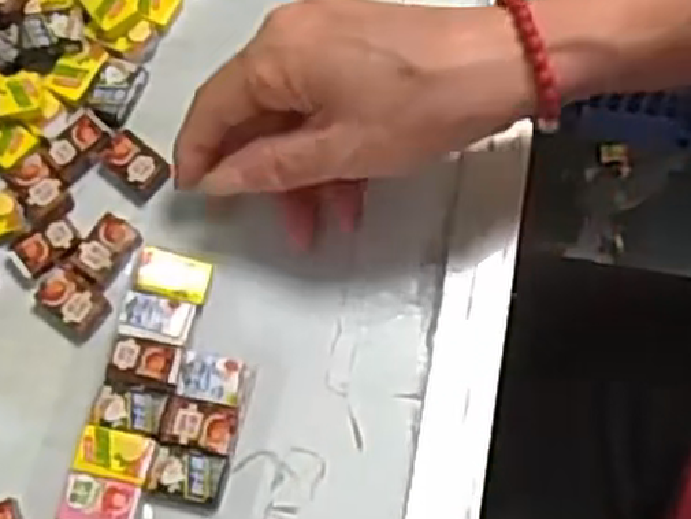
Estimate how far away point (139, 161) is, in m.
0.40
